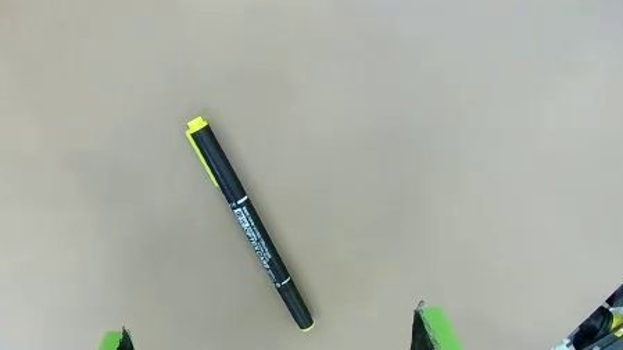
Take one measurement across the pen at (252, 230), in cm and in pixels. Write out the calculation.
Actual size ≈ 13.4 cm
Edges: (191, 119), (307, 330)
Size in the image = √((307 − 191)² + (330 − 119)²) = 241 px
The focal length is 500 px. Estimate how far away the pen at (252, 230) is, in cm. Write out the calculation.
Depth = focal length × actual size / size in the image = 500 × 13.4 / 241 = 27.8 cm
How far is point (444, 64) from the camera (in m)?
0.241
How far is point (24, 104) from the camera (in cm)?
26.7
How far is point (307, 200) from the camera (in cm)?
26.6
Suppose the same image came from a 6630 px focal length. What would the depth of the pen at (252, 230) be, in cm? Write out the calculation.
Depth = focal length × actual size / size in the image = 6630 × 13.4 / 241 = 368.6 cm
